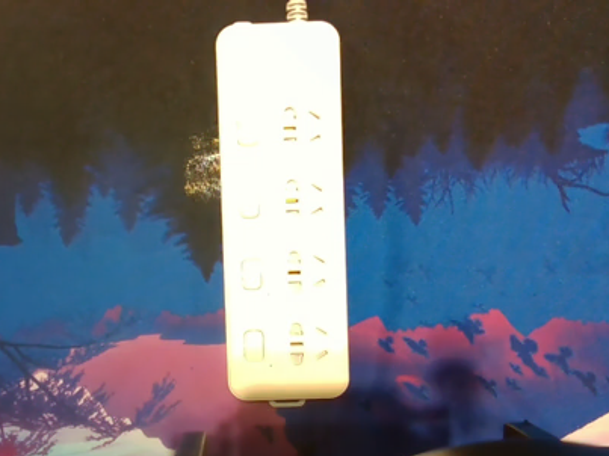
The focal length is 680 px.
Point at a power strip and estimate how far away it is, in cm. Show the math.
Pixel: (280, 95)
Edges: (223, 213), (344, 209)
Span in pixels = √((344 − 223)² + (213 − 209)²) = 121 px
True span ≈ 7.0 cm
Depth = focal length × true span ÷ span in pixels = 680 × 7.0 ÷ 121 = 39.3 cm
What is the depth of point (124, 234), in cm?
42.6
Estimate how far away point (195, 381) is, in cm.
42.7
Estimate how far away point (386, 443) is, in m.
0.427
